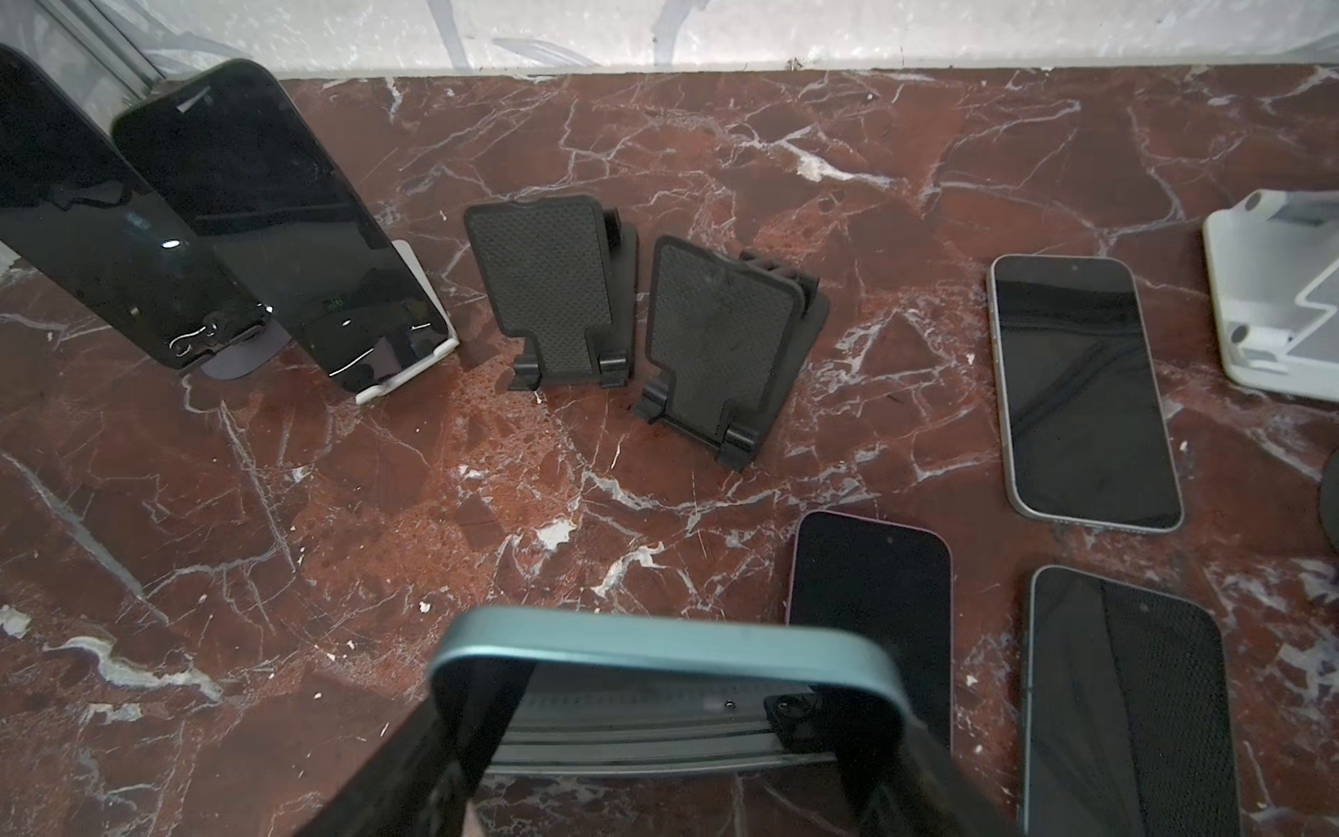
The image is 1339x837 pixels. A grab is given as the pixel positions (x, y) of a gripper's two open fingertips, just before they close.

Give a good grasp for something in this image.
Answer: [[635, 285], [821, 342]]

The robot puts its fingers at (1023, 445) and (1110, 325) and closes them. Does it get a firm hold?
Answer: No

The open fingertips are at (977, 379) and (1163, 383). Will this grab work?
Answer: Yes

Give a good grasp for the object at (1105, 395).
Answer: [[976, 375], [1166, 392]]

